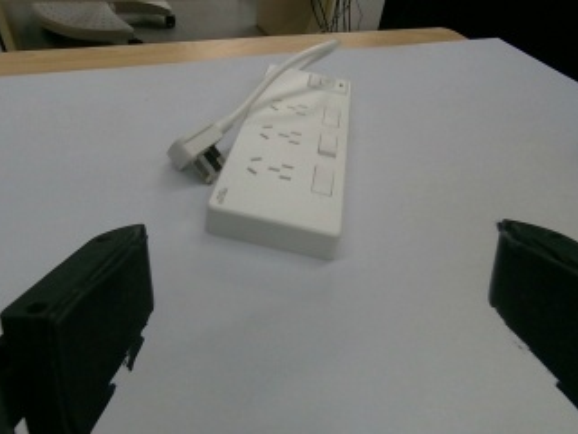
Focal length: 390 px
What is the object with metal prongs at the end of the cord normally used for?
It is normally pushed into a wall socket to draw electricity.

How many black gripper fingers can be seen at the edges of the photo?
There are two black gripper fingers.

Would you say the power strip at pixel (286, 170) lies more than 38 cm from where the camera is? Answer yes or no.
no

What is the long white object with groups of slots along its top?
It is a power strip.

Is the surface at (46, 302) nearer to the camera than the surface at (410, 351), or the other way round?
the surface at (46, 302)

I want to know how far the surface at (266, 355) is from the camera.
20.7 cm

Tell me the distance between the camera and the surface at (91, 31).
165.1 cm

